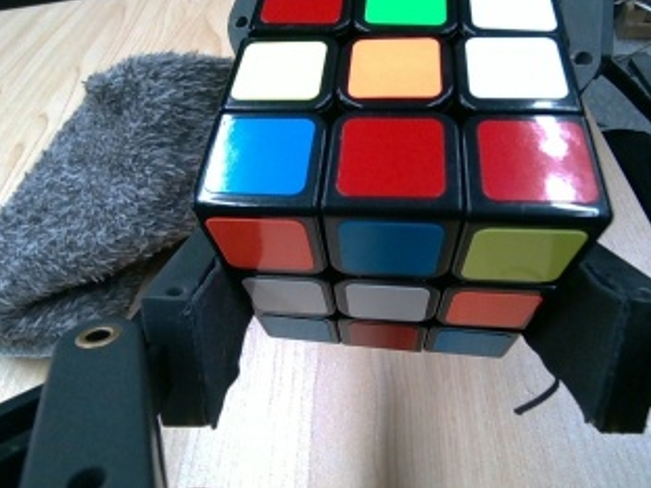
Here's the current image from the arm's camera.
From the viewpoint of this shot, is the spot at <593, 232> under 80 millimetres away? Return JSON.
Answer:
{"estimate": true}
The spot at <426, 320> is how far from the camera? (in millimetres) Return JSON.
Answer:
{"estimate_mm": 91}
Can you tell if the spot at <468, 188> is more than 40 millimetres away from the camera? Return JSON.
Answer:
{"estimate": true}
